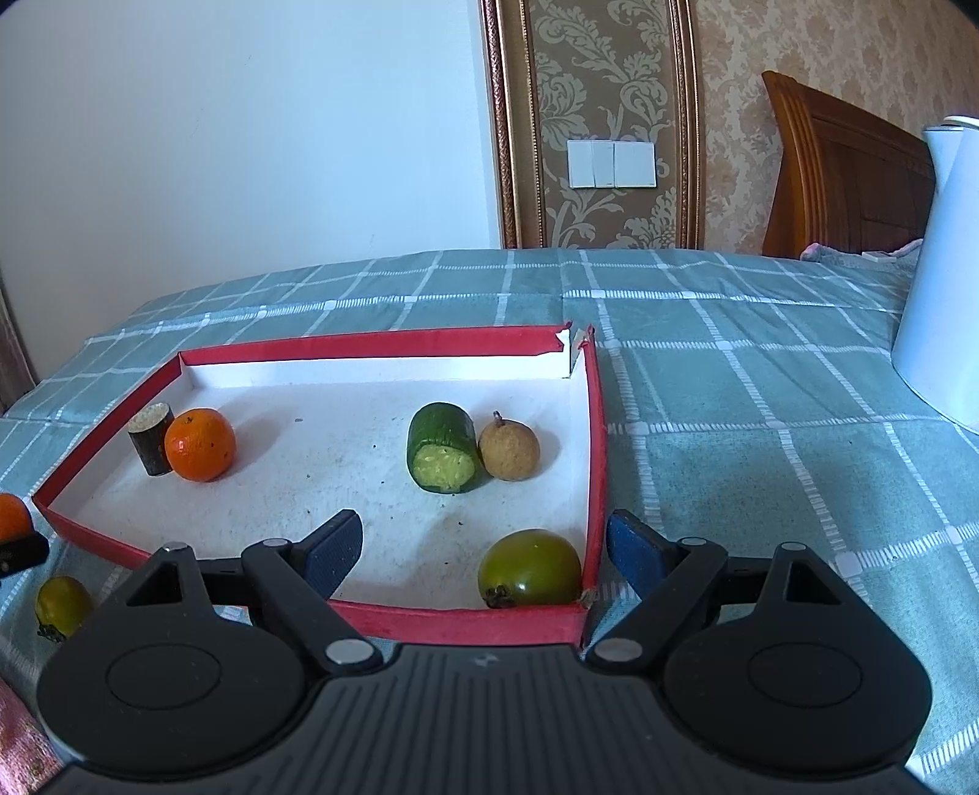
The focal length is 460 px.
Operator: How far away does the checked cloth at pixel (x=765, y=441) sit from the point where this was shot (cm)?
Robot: It's 22.2 cm away.
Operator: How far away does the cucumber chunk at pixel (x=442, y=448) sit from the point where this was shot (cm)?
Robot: It's 20.1 cm away.
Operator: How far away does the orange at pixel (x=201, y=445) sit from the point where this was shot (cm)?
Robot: It's 21.4 cm away.
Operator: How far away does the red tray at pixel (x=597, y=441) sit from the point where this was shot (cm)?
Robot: It's 18.6 cm away.
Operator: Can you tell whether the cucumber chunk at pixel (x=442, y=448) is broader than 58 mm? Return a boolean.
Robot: false
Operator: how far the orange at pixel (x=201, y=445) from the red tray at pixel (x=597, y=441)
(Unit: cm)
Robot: About 20.3 cm.
